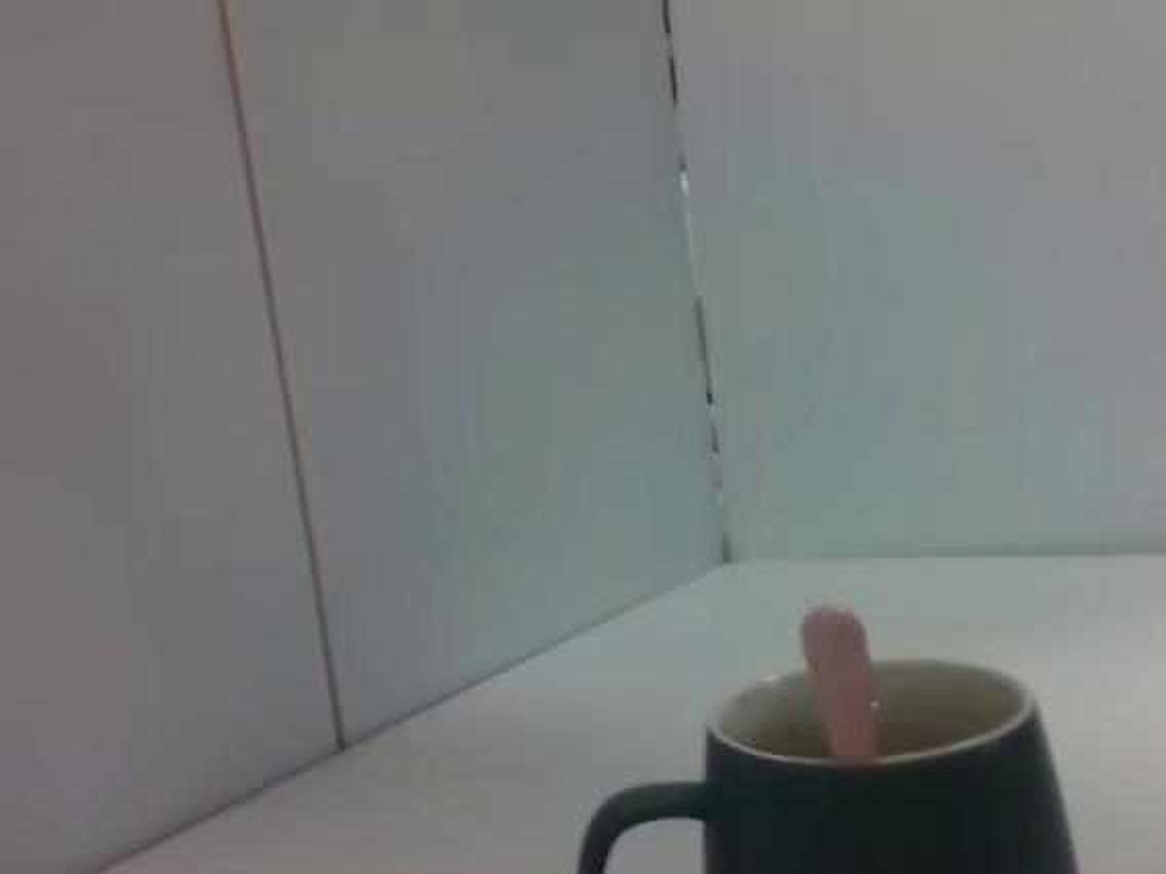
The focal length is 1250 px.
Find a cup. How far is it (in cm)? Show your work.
Pixel: (889, 864)
Edges: (592, 822), (1066, 822)
Size in pixels = 1066 - 592 = 474 px
Real size: about 11.2 cm
Distance from the camera = focal length * real size / size in pixels = 1250 * 11.2 / 474 = 29.5 cm
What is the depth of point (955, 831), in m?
0.275
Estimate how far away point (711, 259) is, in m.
0.885
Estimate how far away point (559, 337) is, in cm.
74.9
